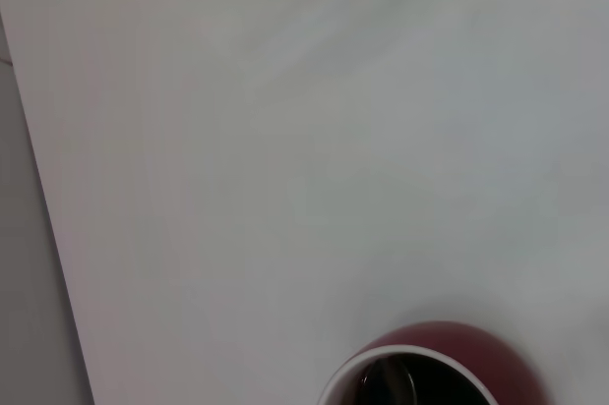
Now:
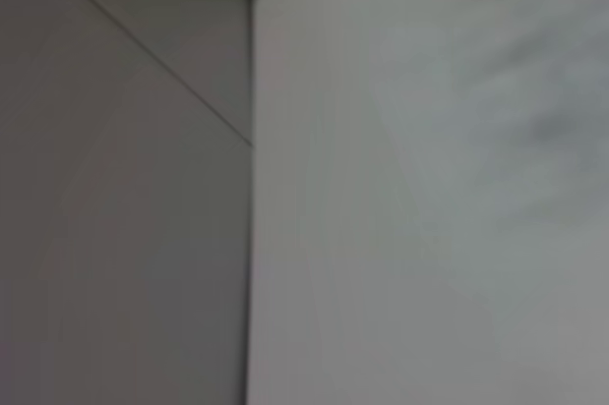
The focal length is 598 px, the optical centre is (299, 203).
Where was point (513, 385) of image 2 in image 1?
[343, 248]
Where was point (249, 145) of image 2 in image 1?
[6, 59]
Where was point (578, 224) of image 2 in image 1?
[369, 58]
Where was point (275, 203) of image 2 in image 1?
[56, 121]
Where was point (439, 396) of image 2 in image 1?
[277, 281]
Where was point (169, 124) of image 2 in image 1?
out of view
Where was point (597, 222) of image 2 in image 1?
[387, 51]
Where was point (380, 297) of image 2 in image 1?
[195, 195]
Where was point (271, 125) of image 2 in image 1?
[23, 27]
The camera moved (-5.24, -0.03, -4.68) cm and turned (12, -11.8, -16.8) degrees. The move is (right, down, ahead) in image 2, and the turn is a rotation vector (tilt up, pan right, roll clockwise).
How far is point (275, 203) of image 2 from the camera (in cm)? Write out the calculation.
In image 1: (56, 121)
Lens distortion: small
Corrected for the turn = (56, 121) rotated by (-12, 11.8, 16.8) degrees = (205, 202)
Shift in x = 205 - 275 = -70 px
Pixels from centre = 205 - 299 = -94 px
Depth = (focal length * move right - pixels from centre * move ahead) / shift = (598 * (-5.24) - (-94) * (-4.68)) / (-70) = (-3133.52 - 439.92) / (-70) = -3573.44 / (-70) = 51.0 cm
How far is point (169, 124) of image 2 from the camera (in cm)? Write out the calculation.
In image 1: out of view, so can't triangulate
Depth ~ 47.9 cm
